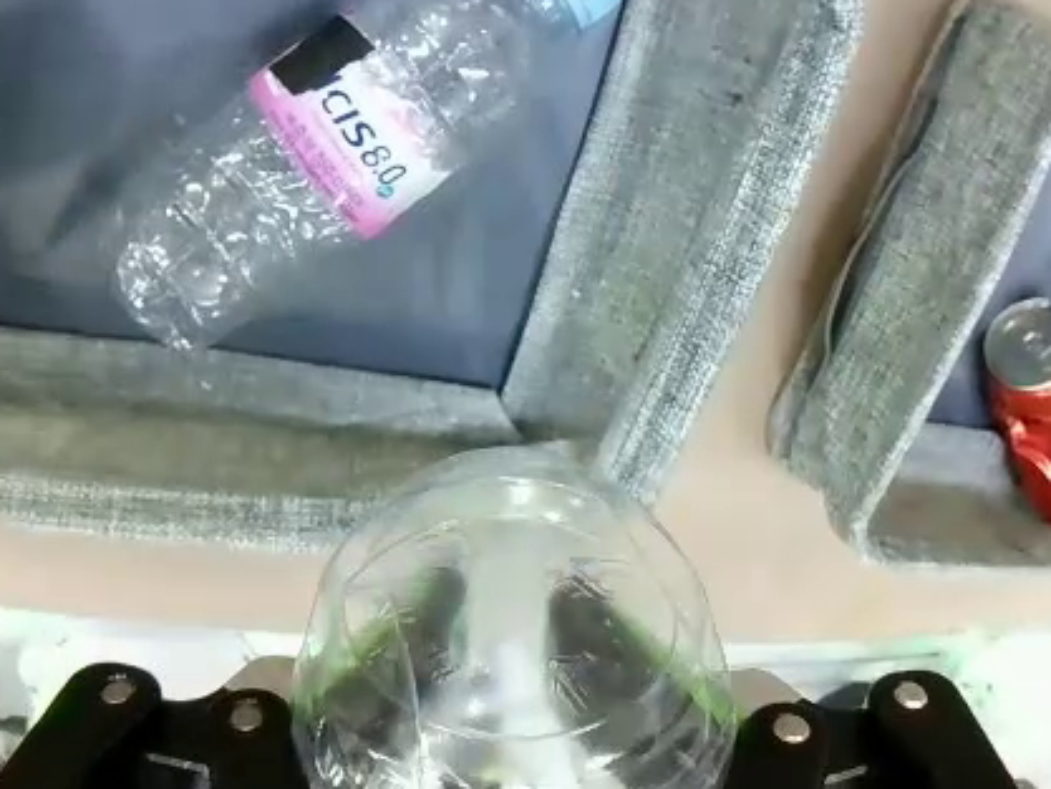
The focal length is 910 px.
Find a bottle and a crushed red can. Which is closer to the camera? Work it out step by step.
Bottle: at (361, 119), depth ≈ 26.7 cm
Crushed red can: at (1049, 386), depth ≈ 38.7 cm
Comparison: 26.7 < 38.7
Closer to the camera: bottle
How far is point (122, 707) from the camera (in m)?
0.11
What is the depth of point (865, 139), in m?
0.37
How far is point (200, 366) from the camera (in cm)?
33.4
